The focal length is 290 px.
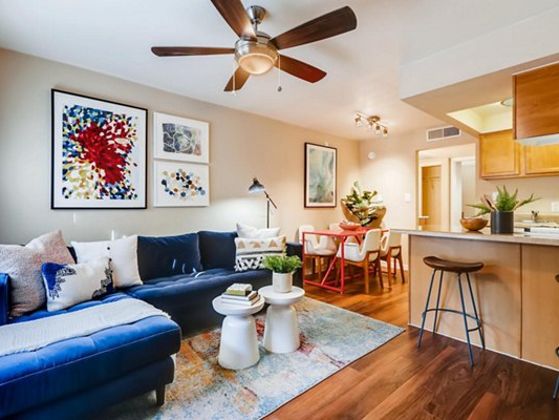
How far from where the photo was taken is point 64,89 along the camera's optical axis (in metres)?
2.68

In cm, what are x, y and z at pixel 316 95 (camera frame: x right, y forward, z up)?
(43, 342, 135)

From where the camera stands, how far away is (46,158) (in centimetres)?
260

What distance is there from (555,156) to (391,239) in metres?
2.17

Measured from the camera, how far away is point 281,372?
2.05 meters

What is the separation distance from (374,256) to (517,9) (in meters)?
2.96

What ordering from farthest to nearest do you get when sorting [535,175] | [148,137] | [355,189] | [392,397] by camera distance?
1. [355,189]
2. [535,175]
3. [148,137]
4. [392,397]

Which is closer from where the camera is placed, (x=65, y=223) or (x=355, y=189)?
(x=65, y=223)

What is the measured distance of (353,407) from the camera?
1714 millimetres

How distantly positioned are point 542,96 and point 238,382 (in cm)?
295

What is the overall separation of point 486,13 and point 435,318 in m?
2.42

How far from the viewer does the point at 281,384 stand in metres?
1.91

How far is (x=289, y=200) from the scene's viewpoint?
4.70 m

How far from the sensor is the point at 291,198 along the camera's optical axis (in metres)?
4.72

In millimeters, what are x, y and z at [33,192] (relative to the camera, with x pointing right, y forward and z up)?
(-2168, 2548, 152)

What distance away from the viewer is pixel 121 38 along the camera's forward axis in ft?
7.48

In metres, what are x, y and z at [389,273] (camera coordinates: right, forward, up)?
(1.61, 4.26, -0.93)

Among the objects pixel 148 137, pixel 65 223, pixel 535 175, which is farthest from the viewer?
pixel 535 175

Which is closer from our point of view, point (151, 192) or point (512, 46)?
point (512, 46)

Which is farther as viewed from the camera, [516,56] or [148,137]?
[148,137]

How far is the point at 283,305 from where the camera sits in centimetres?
229

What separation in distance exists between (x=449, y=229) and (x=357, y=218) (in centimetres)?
261

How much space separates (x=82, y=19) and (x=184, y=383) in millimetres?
2618
